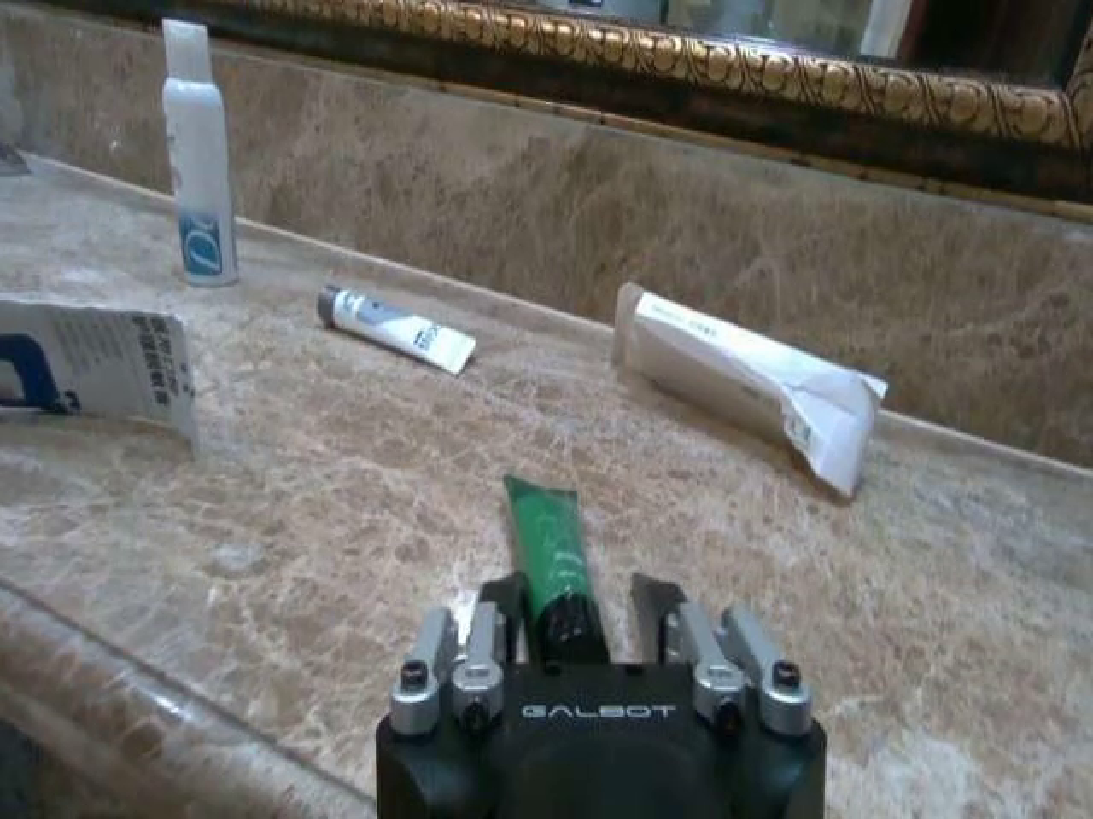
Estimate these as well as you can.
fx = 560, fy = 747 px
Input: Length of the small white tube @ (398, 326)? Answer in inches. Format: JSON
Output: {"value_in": 4.6}
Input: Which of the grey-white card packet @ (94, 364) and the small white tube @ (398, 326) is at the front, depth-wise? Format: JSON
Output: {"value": "grey-white card packet"}
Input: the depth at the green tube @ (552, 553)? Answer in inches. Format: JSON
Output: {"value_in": 8.3}
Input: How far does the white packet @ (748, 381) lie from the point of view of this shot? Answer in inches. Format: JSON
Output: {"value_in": 13.8}
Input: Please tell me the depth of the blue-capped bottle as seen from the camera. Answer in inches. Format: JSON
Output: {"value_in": 16.0}
